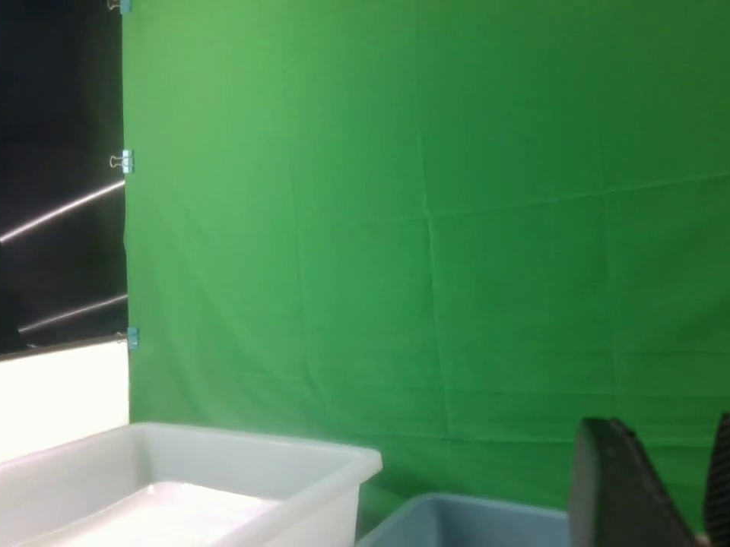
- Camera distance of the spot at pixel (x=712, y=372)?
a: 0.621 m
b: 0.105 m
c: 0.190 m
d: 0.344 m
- a
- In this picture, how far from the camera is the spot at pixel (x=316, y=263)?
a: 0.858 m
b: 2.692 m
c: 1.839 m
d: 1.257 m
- a
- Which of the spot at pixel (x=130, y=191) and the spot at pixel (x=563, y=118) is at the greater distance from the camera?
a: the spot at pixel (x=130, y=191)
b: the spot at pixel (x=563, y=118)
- a
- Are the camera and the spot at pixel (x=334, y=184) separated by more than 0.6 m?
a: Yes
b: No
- a
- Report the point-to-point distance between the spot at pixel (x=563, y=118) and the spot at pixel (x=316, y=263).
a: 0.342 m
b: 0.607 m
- a
